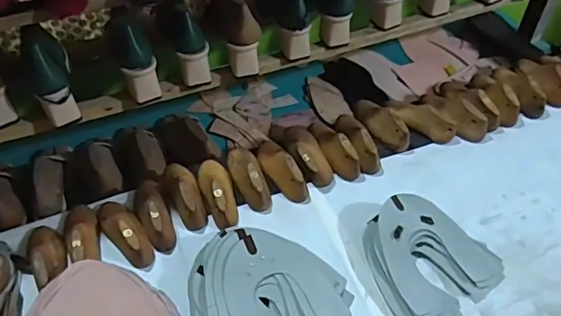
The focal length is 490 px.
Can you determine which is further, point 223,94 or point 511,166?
point 223,94

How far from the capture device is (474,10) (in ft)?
3.346

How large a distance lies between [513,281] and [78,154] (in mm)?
890

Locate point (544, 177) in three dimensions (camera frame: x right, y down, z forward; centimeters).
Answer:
(44.8, 3.3, 84.9)

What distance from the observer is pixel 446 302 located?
68.9cm

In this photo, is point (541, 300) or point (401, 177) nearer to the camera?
point (541, 300)

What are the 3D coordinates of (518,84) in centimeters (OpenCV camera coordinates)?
(44.3, -13.6, 92.9)

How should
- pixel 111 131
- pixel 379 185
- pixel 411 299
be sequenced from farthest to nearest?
1. pixel 111 131
2. pixel 379 185
3. pixel 411 299

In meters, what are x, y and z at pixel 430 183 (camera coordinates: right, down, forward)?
(0.260, 0.043, 0.862)

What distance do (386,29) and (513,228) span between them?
1.412 feet

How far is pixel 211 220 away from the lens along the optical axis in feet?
2.596

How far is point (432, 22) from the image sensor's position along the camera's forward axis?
1.001m

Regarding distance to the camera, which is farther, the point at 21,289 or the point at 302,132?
the point at 302,132

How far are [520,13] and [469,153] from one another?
2.074ft

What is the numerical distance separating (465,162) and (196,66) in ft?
1.655

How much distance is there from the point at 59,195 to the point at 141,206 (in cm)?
23.0

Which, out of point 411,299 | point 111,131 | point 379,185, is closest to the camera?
point 411,299

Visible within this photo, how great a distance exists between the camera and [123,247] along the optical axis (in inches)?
29.06

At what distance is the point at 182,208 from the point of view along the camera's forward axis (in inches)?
30.45

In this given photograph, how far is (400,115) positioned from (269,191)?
11.31 inches

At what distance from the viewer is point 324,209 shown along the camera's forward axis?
2.633 feet

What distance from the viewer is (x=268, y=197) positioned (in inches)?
31.17

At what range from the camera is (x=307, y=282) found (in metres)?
0.683
